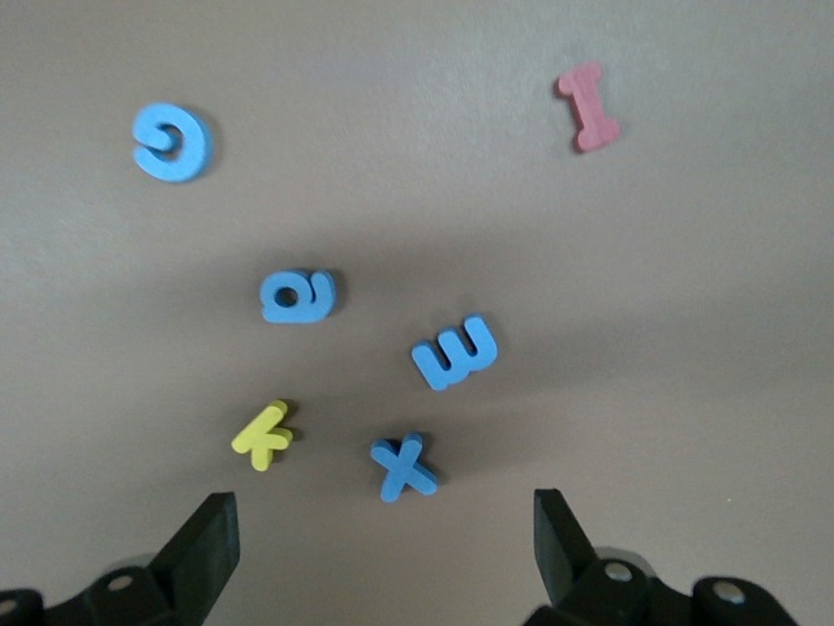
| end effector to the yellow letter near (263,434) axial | 86 mm |
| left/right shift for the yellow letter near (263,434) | 66 mm to the left |
